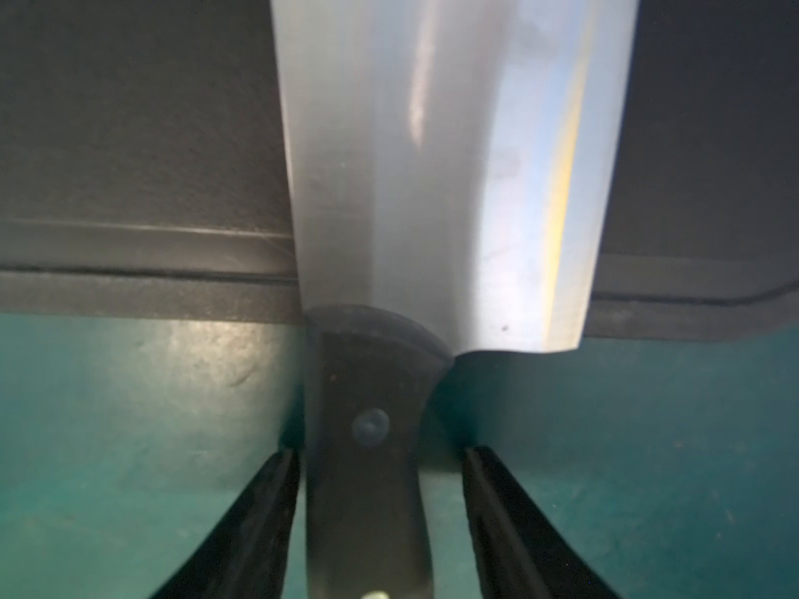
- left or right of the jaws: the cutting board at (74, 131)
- Left.
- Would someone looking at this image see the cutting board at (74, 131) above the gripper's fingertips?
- Yes.
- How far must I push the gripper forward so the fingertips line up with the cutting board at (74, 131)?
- 1.1 cm.
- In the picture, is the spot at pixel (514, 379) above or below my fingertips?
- Above.
